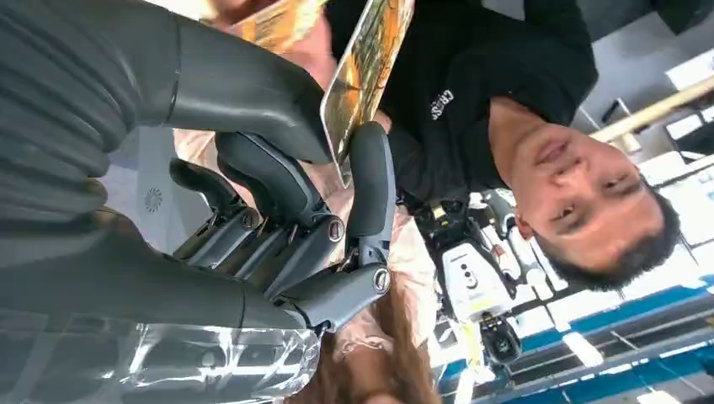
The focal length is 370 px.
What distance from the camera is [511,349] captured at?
1.928 m

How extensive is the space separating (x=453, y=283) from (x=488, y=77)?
1.472m

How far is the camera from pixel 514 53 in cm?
57.9

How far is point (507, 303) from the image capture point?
1.835 metres

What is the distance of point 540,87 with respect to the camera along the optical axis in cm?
58.1

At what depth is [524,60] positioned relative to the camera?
0.578 metres

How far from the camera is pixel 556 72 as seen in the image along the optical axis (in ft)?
1.900

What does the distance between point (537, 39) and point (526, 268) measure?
5.178ft

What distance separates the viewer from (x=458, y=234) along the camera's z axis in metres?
2.038

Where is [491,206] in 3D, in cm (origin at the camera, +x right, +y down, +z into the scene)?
(75.5, 1.1, 205.2)

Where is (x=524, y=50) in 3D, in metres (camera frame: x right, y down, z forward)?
(0.267, -0.245, 0.577)

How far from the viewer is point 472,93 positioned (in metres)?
0.612

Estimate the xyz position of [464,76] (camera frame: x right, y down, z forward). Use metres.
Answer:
(0.180, -0.216, 0.610)

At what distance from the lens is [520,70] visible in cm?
58.2
